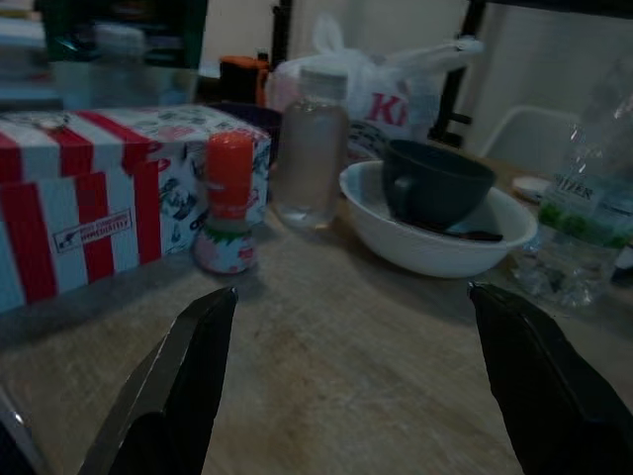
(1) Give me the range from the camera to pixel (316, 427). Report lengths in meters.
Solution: 0.219 m
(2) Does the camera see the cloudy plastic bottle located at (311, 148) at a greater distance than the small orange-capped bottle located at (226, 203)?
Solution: yes
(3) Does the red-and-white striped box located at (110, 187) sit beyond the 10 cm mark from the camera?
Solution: yes
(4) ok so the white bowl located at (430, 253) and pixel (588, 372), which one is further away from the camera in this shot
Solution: the white bowl located at (430, 253)
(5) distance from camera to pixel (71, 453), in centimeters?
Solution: 18.9 cm
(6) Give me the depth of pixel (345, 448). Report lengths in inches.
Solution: 8.3 in
